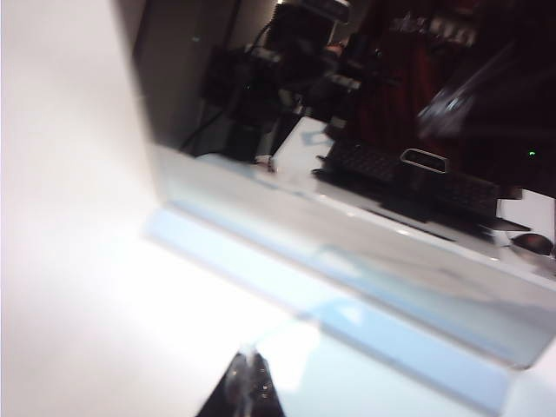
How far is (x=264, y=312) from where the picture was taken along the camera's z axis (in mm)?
197

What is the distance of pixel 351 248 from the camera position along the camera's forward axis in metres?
0.194

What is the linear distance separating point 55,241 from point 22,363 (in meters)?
0.072

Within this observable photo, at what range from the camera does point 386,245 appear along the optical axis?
0.190 metres

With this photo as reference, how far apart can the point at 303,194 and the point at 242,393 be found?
0.132 metres

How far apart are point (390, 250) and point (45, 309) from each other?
19.9cm

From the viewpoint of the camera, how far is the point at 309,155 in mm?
217

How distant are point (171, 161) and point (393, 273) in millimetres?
146

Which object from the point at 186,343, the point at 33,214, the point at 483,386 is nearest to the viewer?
the point at 483,386

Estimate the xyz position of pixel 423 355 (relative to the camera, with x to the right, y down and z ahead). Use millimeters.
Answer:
(60, 64, 170)

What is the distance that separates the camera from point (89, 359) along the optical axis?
8.43 inches

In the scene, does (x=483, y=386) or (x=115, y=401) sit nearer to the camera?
(x=483, y=386)

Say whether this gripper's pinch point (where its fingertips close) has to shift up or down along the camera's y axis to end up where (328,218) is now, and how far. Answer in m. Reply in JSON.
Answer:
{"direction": "up", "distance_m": 0.031}

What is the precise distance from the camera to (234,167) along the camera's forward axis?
0.747 ft

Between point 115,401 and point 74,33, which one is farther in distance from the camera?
point 74,33

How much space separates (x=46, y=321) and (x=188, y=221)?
102 mm

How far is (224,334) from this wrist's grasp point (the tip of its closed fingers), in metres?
0.108

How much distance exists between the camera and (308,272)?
0.640 feet

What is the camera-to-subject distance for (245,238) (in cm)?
21.1

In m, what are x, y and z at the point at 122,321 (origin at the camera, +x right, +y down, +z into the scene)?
(-0.087, 0.062, 0.216)

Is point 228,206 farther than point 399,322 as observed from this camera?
Yes

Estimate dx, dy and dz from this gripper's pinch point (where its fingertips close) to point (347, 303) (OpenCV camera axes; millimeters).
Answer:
(39, 8, 89)

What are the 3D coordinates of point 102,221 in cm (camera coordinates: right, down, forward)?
(-11.0, 0.8, 24.2)

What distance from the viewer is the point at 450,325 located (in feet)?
0.561

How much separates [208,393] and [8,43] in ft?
1.078

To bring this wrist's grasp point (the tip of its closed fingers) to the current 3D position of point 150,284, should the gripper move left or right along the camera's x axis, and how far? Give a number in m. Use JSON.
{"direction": "left", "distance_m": 0.064}

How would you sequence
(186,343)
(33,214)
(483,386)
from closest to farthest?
(483,386) → (186,343) → (33,214)
